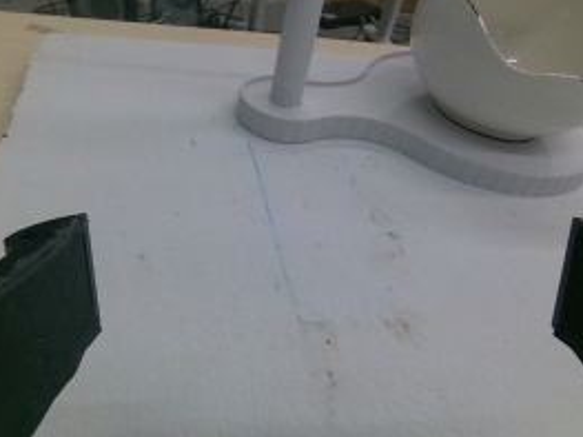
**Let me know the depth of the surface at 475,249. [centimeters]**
25.1 cm or so.

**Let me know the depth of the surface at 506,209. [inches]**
Roughly 11.1 in.

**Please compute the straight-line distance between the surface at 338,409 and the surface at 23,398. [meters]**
Around 0.129 m.

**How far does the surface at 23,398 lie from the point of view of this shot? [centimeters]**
It's 6.3 cm away.

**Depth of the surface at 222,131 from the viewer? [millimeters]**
That's 288 mm.

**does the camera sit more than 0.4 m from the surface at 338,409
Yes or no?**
no

